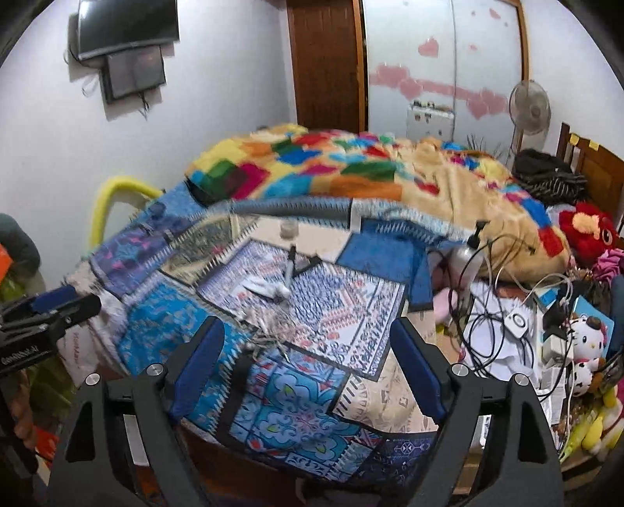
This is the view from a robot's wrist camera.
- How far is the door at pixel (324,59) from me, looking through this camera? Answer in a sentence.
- The door at pixel (324,59) sits about 195.4 centimetres away.
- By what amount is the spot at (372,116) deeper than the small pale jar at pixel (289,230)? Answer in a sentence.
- The spot at (372,116) is farther by 126.9 centimetres.
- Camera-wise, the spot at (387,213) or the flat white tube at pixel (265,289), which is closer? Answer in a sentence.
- The flat white tube at pixel (265,289) is in front.
